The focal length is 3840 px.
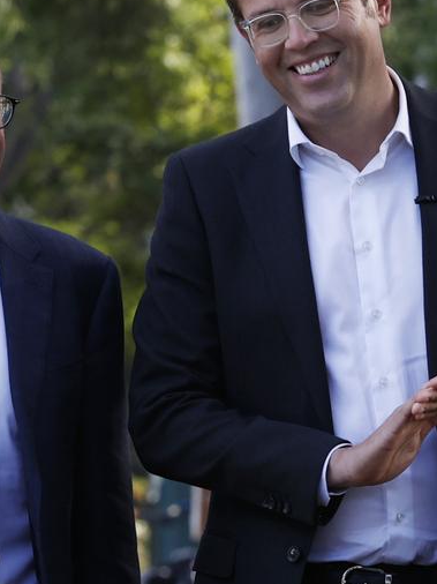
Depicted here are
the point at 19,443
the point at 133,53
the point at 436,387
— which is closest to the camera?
the point at 436,387

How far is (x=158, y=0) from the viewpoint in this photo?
42121 mm

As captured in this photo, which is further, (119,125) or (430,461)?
(119,125)

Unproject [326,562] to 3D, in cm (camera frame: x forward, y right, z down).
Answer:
(690, 20, 49)

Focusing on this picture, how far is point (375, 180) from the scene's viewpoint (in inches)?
280

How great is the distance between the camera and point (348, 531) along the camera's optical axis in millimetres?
6869

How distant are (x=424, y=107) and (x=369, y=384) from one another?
2.15ft

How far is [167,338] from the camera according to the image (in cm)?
724

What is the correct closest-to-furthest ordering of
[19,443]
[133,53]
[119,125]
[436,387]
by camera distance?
1. [436,387]
2. [19,443]
3. [133,53]
4. [119,125]

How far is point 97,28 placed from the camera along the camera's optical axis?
140ft

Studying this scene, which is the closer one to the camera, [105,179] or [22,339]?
[22,339]

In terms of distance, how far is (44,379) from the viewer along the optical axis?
761 cm

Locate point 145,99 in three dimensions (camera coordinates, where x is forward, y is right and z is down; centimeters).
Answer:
(5203, -98, -260)

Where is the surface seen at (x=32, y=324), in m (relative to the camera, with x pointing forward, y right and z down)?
(7.69, -0.37, 0.07)

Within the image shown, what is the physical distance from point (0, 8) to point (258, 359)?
2850cm

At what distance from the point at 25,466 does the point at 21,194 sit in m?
48.4

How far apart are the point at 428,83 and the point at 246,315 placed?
13.3 meters

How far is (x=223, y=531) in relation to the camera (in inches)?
283

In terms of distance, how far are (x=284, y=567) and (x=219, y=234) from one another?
708 mm

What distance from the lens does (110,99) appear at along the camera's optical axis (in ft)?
163

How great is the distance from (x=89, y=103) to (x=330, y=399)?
42.9 m

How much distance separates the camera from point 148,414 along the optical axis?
7222mm
